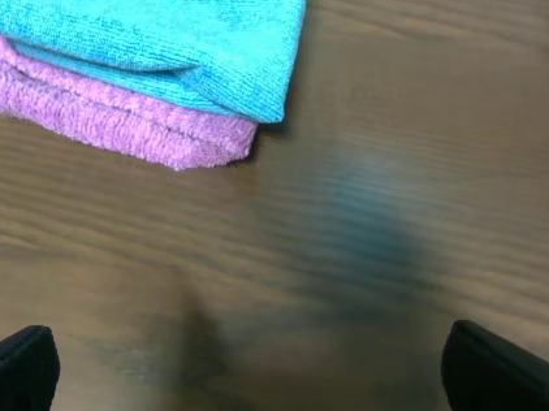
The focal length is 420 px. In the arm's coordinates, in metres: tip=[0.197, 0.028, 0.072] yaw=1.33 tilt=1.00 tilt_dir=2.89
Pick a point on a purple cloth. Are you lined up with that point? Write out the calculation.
Purple cloth: pixel (116, 120)
Spot straight below the gripper: (234, 388)
Offset right in the image ≈ -0.063 m
Offset up in the image ≈ 0.122 m
Image right, in the arm's axes = (cos(yaw), sin(yaw)) = (cos(1.33), sin(1.33)) = (0.238, 0.971)
Image up, in the arm's axes = (-sin(yaw), cos(yaw)) = (-0.971, 0.238)
Move = offset right × image right + offset up × image up = -0.063 × (0.238, 0.971) + 0.122 × (-0.971, 0.238) = (-0.133, -0.032) m
Target = tip + move = (0.197, 0.028) + (-0.133, -0.032) = (0.064, -0.004) m
Length of the move = √((-0.133)² + (-0.032)²) = 0.137 m
Lined up (within 0.02 m)? 0.137 ≥ 0.02, so no
